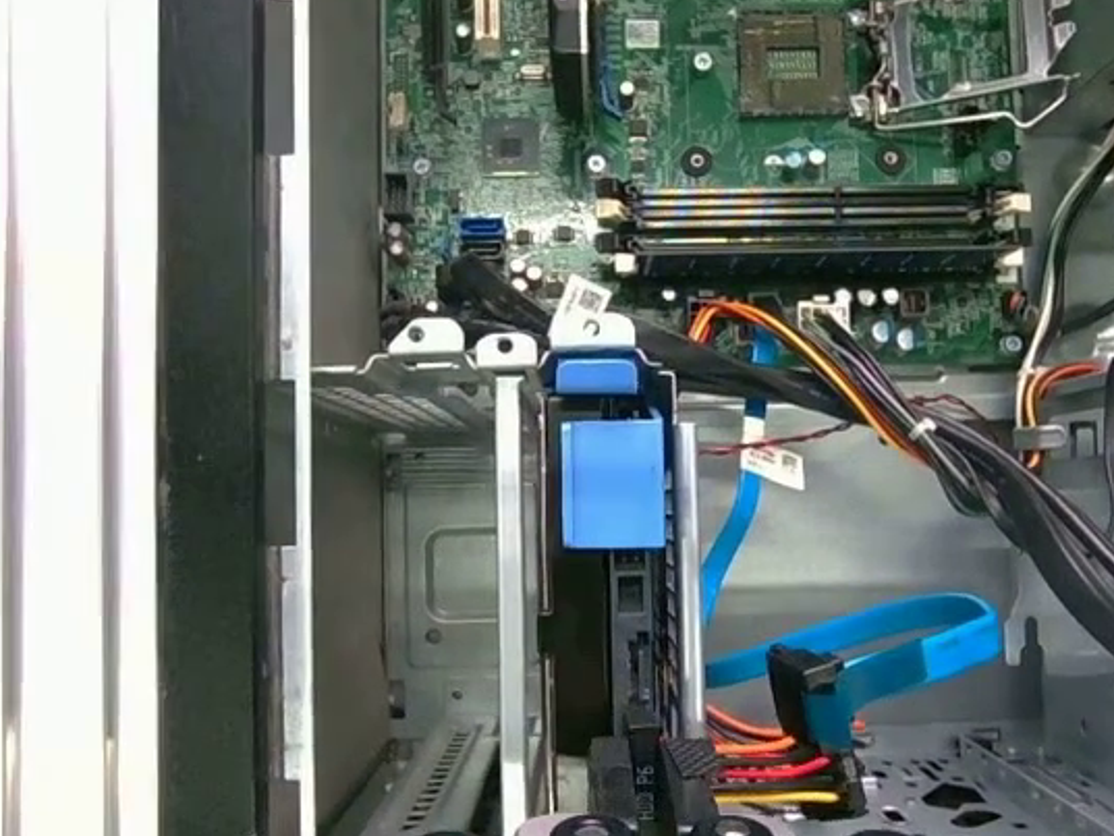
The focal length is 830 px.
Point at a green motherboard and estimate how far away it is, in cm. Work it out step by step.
Position in the image: (720, 71)
Endpoints: (386, 160), (1015, 160)
Size in pixels = 1015 - 386 = 629 px
Actual size ~ 24.2 cm
Distance = focal length * actual size / size in pixels = 830 * 24.2 / 629 = 31.9 cm
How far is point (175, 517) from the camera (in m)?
0.151
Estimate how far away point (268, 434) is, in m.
0.156
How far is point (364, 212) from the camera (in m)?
0.283
